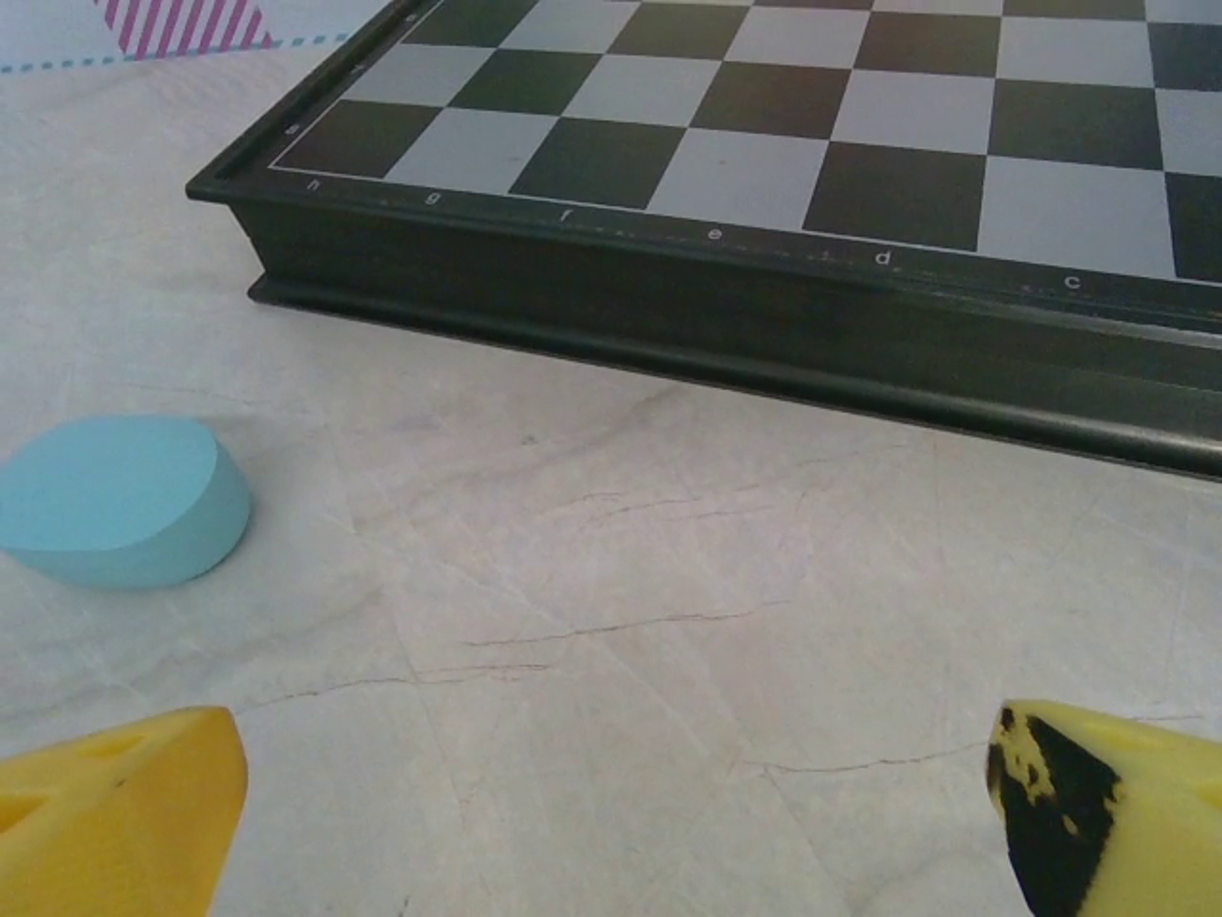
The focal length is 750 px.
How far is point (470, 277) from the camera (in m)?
0.21
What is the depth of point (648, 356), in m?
0.21
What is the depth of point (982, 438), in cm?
18.9
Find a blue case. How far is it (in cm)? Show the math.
Location: (119, 501)
Endpoints: (126, 415), (126, 589)
Size in the image = 589 - 415 = 174 px
Real size ~ 4.4 cm
Distance = focal length * real size / size in the image = 750 * 4.4 / 174 = 19.0 cm
